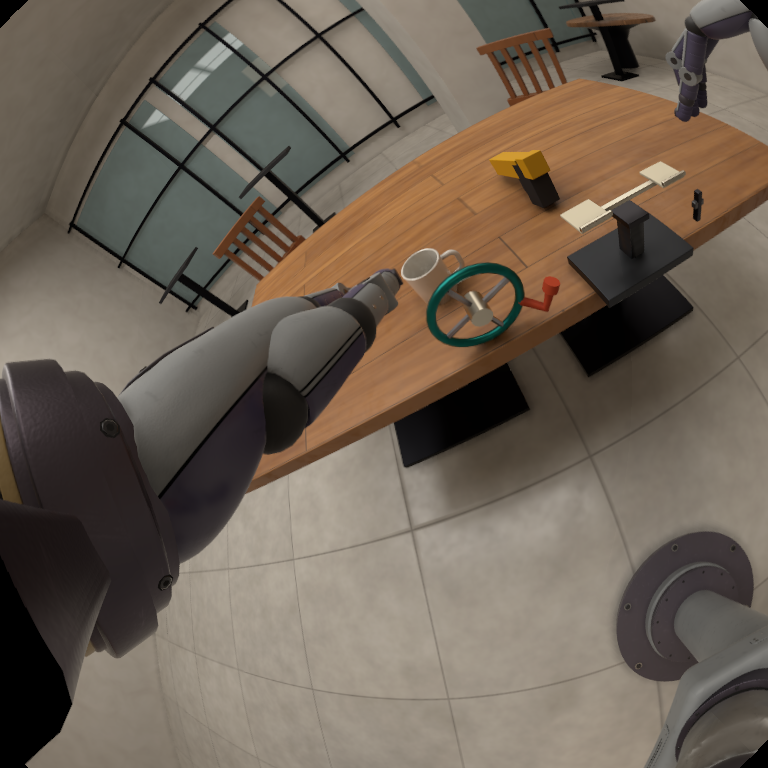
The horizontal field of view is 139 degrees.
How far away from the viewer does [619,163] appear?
486 millimetres

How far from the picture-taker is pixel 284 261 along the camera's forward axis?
1.34m

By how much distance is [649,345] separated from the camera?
3.168ft

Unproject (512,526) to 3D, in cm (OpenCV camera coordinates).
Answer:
(48.5, 53.8, 104.1)

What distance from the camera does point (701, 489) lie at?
25.53 inches

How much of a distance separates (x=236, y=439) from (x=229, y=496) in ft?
0.04

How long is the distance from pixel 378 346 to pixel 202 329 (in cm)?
541.1

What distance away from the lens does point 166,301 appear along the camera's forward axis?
4.84 meters

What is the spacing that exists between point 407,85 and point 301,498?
5030 millimetres

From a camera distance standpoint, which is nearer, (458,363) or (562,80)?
(458,363)

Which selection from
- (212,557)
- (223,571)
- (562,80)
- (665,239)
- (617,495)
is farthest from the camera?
(212,557)

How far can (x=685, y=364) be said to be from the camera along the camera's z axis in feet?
2.75

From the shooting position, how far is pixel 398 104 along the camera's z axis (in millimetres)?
3204

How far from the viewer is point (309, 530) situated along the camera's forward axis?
160.4cm

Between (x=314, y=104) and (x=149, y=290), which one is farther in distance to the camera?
(x=149, y=290)

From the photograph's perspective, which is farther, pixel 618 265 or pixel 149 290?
pixel 149 290

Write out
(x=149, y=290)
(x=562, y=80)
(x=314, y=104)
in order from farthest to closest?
(x=149, y=290)
(x=314, y=104)
(x=562, y=80)

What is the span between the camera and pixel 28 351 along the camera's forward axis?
221.0cm

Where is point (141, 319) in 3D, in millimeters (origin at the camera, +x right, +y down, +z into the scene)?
(-4140, -1101, 4202)

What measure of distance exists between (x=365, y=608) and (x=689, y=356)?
5.829 feet

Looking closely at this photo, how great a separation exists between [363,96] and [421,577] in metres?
5.13

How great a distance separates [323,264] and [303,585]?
1602 millimetres

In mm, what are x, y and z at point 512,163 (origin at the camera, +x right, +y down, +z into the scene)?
(282, -484, 534)
